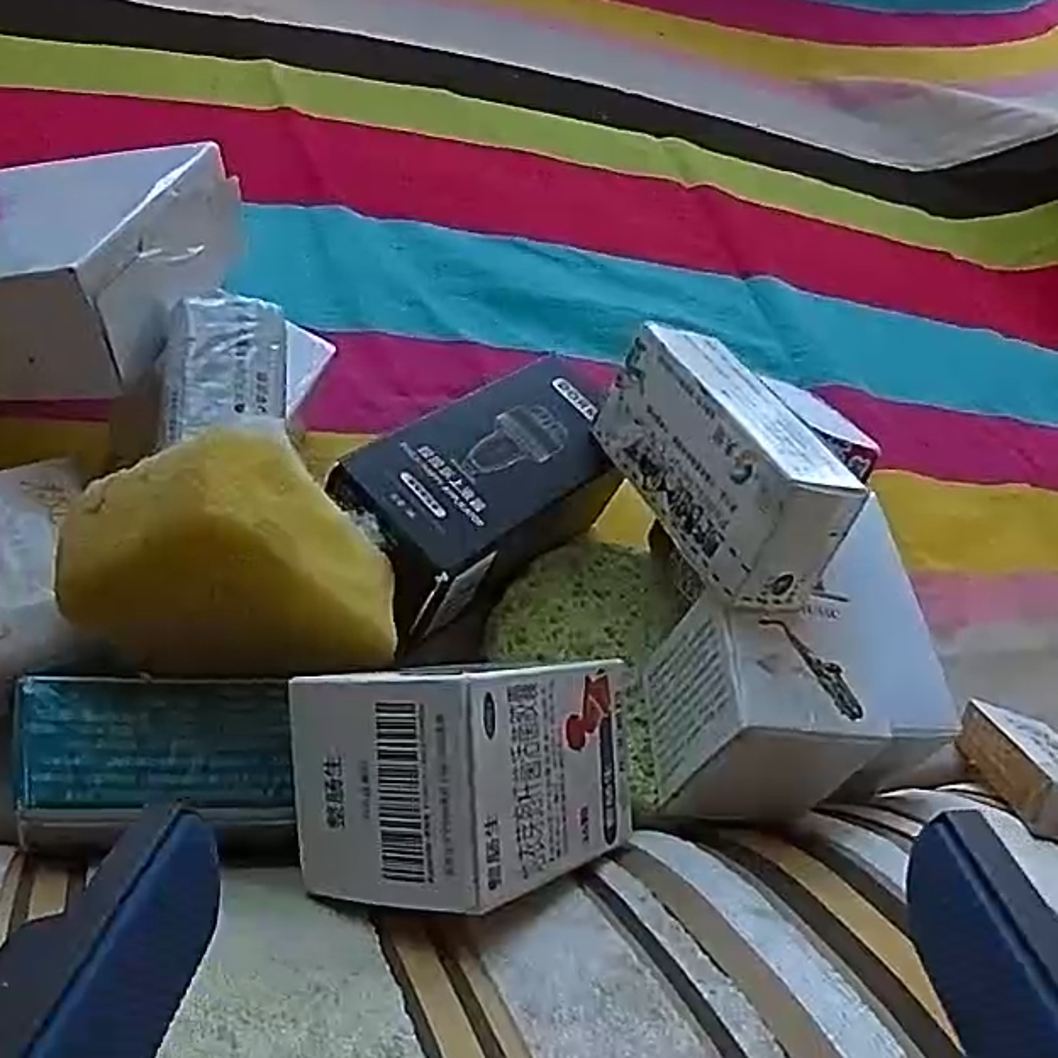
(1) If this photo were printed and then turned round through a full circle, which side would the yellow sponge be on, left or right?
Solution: Left
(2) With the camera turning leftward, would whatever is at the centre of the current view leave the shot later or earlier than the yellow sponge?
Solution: Earlier
